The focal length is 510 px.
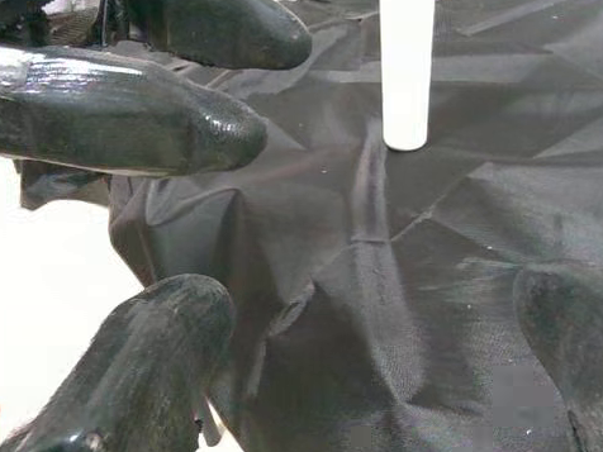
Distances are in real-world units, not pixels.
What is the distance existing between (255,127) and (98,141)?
37mm

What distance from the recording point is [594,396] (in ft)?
0.236

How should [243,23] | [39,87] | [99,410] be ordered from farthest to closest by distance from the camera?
[243,23] → [39,87] → [99,410]

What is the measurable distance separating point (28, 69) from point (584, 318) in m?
0.108

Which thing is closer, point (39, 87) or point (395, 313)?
point (39, 87)

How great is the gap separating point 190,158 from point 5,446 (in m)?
0.065

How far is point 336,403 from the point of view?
6.80 inches

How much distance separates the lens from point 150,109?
0.101m

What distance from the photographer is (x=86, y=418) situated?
6.0cm

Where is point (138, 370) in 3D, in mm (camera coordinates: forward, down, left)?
(66, 19, 21)

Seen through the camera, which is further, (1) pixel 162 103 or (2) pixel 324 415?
(2) pixel 324 415

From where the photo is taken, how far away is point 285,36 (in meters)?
0.165

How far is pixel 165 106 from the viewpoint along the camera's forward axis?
0.335 feet

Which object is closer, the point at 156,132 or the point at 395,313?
the point at 156,132

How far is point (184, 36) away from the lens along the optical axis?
17.8cm

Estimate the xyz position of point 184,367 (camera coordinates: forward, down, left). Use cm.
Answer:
(7.6, 2.1, 1.7)

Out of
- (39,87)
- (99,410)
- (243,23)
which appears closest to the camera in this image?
(99,410)

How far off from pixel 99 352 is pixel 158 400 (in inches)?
0.40

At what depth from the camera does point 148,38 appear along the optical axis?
18.3cm

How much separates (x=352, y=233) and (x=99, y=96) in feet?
0.389

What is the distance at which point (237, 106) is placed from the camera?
12.3 centimetres

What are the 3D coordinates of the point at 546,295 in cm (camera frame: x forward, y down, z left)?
(8.9, 1.2, -4.4)
